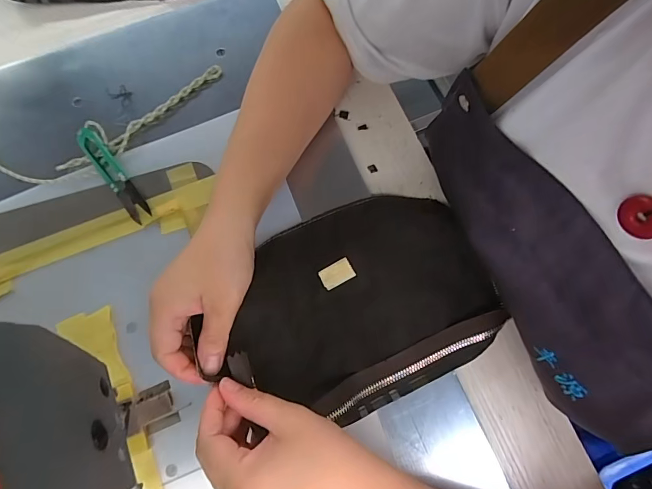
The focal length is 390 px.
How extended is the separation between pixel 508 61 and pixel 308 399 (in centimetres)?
27.0

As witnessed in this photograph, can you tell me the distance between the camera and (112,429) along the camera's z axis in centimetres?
20.0

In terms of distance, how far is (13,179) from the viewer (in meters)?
0.367

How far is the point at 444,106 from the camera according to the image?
0.297 metres

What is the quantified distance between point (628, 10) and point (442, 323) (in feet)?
0.761

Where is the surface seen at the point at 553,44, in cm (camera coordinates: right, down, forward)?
(12.7, -11.2, 22.1)

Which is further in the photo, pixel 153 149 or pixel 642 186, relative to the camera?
pixel 153 149

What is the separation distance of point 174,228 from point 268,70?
159mm

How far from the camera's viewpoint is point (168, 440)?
311 mm

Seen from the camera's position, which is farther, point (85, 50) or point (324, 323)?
point (85, 50)

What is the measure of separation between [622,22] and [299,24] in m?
0.225

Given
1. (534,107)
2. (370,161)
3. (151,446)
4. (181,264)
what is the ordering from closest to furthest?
1. (534,107)
2. (181,264)
3. (151,446)
4. (370,161)

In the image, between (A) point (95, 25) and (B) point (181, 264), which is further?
(A) point (95, 25)

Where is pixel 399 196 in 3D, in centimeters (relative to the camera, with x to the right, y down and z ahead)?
(6.8, -4.4, 36.6)

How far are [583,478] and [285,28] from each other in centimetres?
42.8

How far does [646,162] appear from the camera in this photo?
0.670 feet

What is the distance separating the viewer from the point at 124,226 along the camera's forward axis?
0.355 meters

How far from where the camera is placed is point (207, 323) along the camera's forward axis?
27.5 cm

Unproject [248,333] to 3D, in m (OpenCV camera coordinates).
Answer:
(-0.062, 0.070, 0.311)

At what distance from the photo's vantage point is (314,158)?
409 mm

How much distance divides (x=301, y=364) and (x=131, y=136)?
0.267 m

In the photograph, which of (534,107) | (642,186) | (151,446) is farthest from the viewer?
(151,446)

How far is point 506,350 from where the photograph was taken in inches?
13.01
